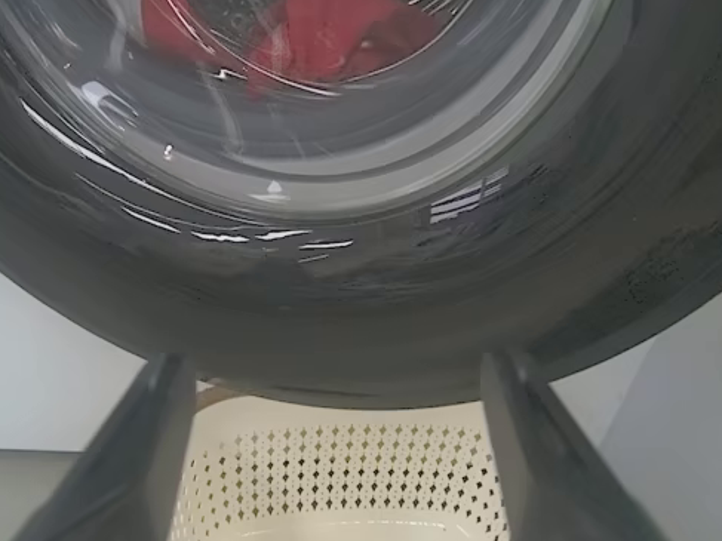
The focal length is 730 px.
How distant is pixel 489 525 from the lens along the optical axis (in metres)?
0.572

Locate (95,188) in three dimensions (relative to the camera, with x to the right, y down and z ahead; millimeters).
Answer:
(-147, -45, 398)

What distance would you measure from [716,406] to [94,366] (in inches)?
24.31

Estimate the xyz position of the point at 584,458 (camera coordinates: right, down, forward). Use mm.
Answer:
(24, 20, 77)

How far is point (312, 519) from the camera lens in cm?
58.0

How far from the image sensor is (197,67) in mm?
463

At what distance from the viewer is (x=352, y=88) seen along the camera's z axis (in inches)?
18.13

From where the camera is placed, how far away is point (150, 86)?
44.0 centimetres

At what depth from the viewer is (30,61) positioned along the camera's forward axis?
15.45 inches

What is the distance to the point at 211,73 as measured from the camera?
1.528 ft

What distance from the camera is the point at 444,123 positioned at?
1.360ft

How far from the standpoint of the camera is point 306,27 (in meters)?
0.466

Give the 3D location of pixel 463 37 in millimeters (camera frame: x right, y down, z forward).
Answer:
(58, -132, 417)

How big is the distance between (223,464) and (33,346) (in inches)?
6.43
